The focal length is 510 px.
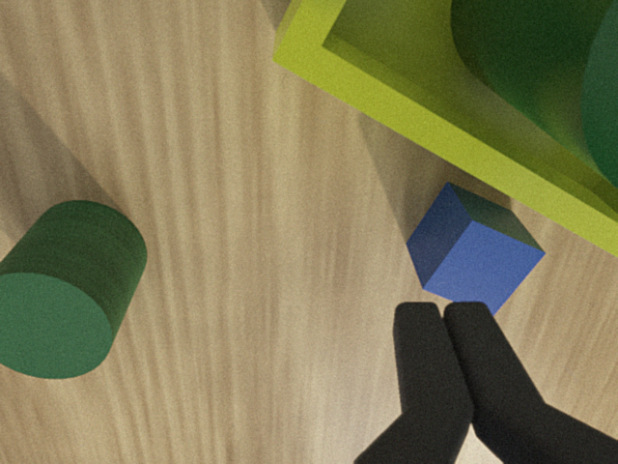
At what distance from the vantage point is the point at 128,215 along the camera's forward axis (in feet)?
0.56

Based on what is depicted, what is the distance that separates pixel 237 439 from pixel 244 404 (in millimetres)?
23

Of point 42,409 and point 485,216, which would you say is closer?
point 485,216

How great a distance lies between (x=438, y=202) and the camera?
0.552ft

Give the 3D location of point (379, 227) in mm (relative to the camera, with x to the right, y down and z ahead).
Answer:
(24, -2, 176)

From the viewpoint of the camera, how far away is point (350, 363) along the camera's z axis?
0.21 metres

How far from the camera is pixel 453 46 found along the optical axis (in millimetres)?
144

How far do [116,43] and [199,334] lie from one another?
108 mm

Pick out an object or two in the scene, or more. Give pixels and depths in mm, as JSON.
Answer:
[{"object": "cylinder", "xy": [549, 68], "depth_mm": 86}, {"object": "block", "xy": [471, 248], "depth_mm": 150}]

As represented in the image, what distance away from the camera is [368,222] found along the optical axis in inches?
6.90

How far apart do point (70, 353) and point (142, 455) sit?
11.0cm

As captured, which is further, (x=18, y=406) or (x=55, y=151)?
(x=18, y=406)

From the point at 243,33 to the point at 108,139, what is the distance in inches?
2.09

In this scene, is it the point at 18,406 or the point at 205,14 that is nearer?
the point at 205,14

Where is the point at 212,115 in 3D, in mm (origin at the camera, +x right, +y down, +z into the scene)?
(-29, -35, 155)

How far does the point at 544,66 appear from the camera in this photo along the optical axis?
8.8 cm

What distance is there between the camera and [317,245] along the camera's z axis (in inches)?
7.05

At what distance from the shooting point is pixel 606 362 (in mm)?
213
